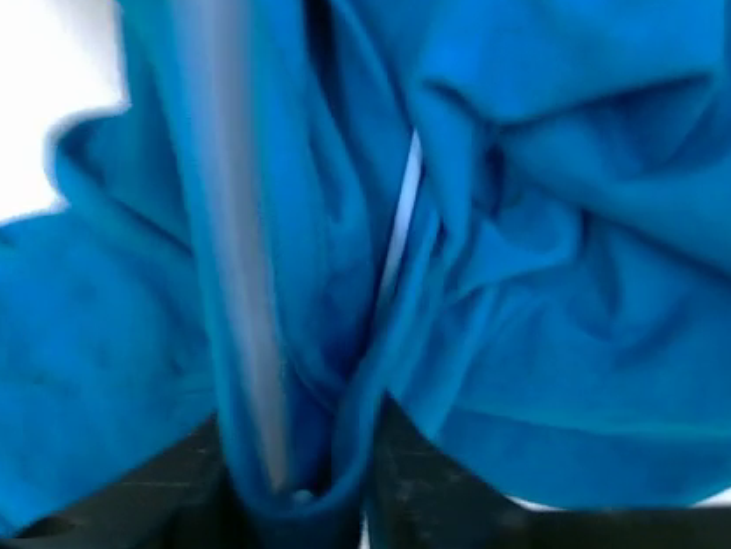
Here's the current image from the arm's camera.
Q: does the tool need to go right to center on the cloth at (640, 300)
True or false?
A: true
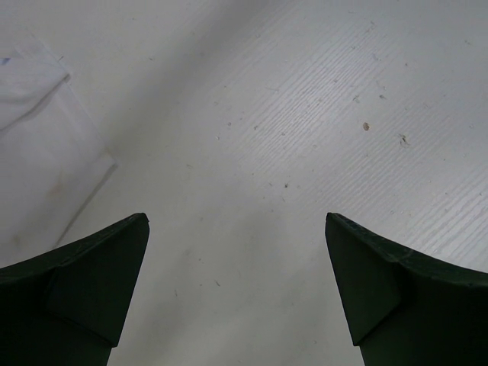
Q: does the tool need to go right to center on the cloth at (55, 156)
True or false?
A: false
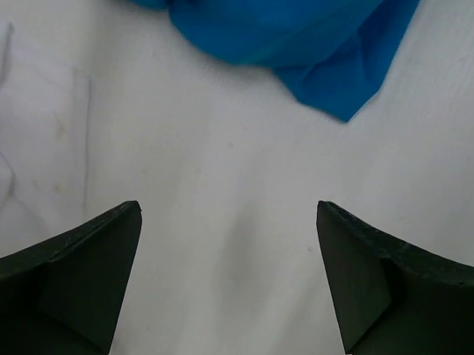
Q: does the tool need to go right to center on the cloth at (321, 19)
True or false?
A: true
